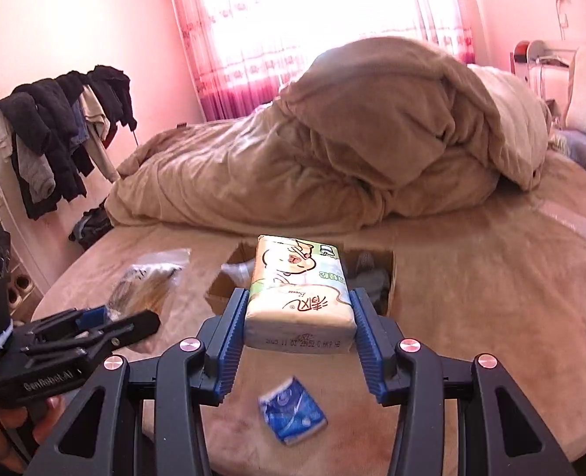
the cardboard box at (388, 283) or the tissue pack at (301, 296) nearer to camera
the tissue pack
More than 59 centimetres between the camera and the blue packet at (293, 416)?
no
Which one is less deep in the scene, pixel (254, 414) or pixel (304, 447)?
pixel (304, 447)
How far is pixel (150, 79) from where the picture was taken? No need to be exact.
~207 centimetres
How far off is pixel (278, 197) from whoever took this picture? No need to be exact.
~55 centimetres
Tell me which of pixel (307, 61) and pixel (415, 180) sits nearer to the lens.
pixel (415, 180)
